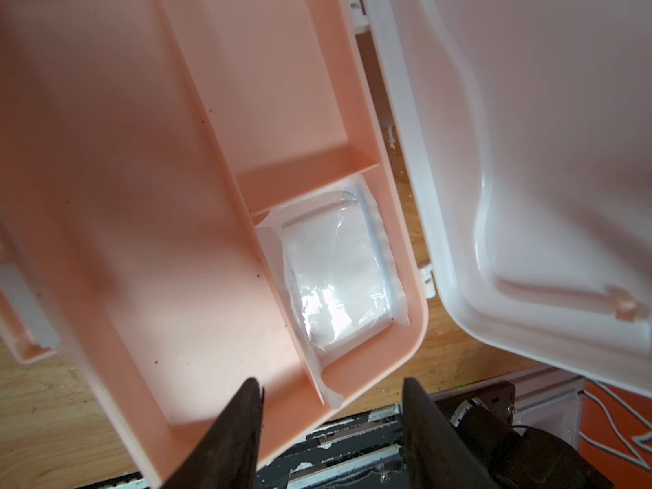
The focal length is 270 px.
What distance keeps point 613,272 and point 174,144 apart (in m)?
0.197

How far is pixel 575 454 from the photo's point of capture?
28.8 centimetres

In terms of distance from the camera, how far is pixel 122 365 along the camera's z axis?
12.8cm

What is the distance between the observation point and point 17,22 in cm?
10.7

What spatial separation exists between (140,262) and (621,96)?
0.198 m

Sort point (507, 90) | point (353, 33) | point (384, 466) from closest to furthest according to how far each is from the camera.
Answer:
point (507, 90), point (353, 33), point (384, 466)

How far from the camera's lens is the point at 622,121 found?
8.7 centimetres

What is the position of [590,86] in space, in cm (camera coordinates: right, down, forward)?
(9.0, -5.1, 9.0)

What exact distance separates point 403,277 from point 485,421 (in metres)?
0.310

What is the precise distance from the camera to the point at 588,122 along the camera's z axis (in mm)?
95

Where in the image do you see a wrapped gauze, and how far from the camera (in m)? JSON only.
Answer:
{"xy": [339, 270], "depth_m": 0.166}

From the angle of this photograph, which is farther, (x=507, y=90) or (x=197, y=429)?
(x=197, y=429)

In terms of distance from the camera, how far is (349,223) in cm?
16.3

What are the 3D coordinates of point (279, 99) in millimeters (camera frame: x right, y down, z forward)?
(-25, -73, 145)

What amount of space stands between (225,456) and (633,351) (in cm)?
15.4

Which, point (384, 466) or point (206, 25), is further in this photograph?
point (384, 466)

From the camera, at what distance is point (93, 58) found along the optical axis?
0.116 m

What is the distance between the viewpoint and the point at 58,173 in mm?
117
